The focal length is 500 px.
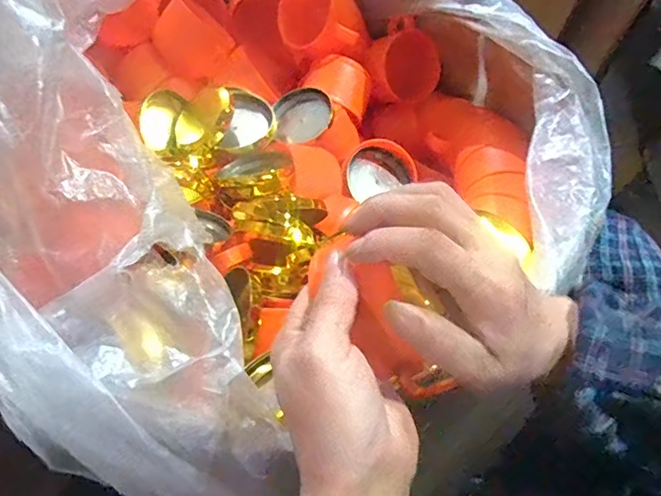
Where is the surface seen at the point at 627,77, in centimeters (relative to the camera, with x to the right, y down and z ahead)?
(56.5, -32.5, 94.8)

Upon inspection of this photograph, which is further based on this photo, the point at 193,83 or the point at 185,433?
the point at 193,83

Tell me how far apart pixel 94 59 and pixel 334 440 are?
60.9 cm

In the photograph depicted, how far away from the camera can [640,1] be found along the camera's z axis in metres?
0.85

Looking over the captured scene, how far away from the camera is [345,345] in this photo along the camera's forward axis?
0.24 m

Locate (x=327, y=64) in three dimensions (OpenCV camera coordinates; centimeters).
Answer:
(-0.4, -23.5, 64.0)

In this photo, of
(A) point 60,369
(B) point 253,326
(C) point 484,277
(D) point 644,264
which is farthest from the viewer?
(D) point 644,264

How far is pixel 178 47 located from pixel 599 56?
0.80 metres

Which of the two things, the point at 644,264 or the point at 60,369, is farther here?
the point at 644,264

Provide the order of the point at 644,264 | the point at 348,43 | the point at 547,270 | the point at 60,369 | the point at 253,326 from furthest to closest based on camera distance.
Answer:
the point at 348,43
the point at 644,264
the point at 253,326
the point at 547,270
the point at 60,369

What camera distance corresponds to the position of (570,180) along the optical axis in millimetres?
405

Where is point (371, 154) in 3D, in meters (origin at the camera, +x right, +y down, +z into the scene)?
(0.049, -0.113, 0.602)

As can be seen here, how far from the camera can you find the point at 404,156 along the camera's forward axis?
0.59m

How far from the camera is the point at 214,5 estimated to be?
0.66 metres

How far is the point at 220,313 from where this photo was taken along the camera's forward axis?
1.135 ft

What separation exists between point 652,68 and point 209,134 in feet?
2.67

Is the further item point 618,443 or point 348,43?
point 348,43

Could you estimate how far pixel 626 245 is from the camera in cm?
48.2

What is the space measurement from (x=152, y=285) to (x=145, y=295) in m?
0.01

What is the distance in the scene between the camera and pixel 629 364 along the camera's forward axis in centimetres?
27.9

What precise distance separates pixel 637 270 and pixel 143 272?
0.43 m

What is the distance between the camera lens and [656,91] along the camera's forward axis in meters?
0.92

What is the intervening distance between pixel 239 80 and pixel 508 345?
47.7 centimetres
